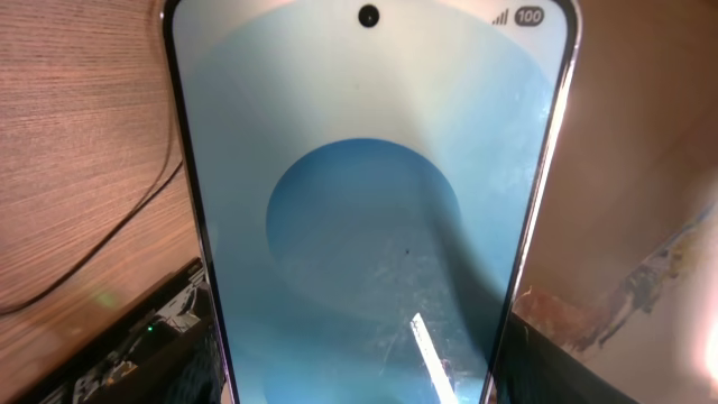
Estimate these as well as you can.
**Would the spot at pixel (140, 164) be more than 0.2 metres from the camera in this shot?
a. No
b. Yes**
b

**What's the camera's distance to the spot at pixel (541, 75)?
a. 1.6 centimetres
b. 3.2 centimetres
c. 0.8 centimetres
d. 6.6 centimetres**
d

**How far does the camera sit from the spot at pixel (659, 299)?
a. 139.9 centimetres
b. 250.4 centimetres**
b

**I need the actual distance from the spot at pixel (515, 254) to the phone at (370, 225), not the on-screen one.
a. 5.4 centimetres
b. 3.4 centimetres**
b

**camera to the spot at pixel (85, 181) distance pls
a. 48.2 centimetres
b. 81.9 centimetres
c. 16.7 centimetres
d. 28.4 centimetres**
d

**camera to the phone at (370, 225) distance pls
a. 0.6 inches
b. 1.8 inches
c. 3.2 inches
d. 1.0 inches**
c

